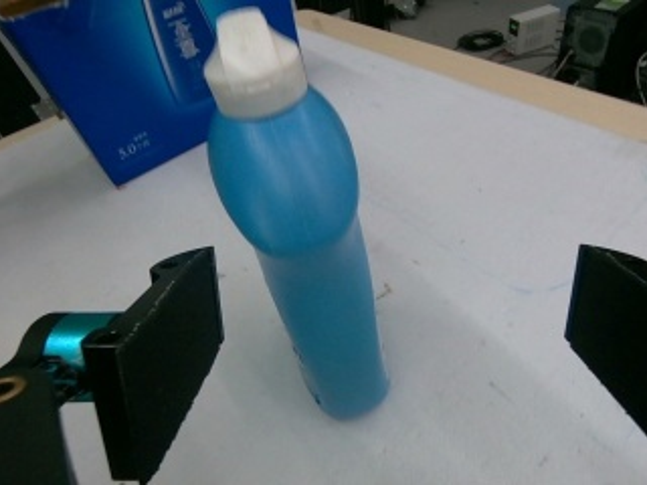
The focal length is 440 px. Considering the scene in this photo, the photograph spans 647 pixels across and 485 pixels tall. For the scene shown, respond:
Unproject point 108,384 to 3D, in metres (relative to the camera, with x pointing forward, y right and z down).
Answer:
(0.066, -0.031, 0.021)

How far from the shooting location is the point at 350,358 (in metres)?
0.200

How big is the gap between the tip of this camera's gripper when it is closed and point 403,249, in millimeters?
220

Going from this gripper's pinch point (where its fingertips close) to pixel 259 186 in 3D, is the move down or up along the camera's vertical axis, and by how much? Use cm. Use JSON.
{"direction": "up", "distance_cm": 2.4}

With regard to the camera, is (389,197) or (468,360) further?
(389,197)

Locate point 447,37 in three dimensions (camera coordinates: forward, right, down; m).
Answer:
(2.131, 0.616, -1.015)

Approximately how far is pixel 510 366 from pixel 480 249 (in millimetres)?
93

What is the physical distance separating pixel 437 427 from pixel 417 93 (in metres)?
0.366

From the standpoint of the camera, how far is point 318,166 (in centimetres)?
14.3

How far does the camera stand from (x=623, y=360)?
81 millimetres

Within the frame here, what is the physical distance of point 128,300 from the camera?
34.5 centimetres

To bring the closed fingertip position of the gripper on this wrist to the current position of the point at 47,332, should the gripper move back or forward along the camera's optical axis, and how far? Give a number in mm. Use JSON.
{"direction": "back", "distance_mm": 37}

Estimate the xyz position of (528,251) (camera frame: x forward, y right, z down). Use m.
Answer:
(0.303, 0.145, 0.006)

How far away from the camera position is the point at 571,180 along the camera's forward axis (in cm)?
34.3

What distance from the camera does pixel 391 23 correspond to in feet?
7.788

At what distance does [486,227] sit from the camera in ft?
1.071

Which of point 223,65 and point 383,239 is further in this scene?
point 383,239

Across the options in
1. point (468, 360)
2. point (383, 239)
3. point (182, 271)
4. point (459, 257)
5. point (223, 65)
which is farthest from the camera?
point (383, 239)

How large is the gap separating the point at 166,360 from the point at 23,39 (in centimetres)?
38.9

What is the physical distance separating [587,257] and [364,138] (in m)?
0.365

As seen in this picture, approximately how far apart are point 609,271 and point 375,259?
0.242 meters

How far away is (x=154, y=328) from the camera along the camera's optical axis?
7.5 centimetres

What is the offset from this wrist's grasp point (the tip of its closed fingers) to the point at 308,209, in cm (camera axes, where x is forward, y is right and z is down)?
(3.0, -2.0, -1.7)

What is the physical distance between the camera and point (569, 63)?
1.409 metres

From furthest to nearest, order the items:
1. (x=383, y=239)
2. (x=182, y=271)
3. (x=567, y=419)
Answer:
(x=383, y=239), (x=567, y=419), (x=182, y=271)

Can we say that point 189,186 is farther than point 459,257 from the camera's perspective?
Yes

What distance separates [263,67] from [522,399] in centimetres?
21.4
